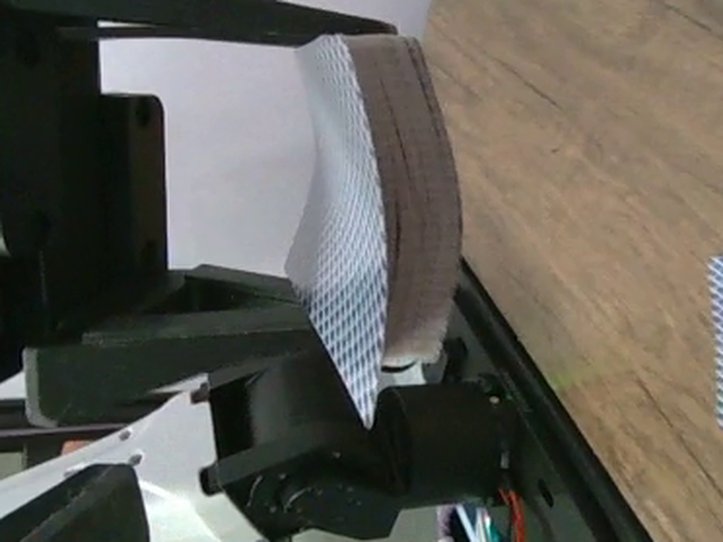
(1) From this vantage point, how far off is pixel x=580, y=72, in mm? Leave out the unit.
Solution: 347
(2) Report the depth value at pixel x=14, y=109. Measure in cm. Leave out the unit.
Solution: 16.2
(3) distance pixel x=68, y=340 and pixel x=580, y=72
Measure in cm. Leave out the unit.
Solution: 26.6
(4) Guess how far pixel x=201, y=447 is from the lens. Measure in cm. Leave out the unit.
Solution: 34.6
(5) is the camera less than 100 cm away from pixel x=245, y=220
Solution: Yes
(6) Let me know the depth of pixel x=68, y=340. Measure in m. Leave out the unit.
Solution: 0.172
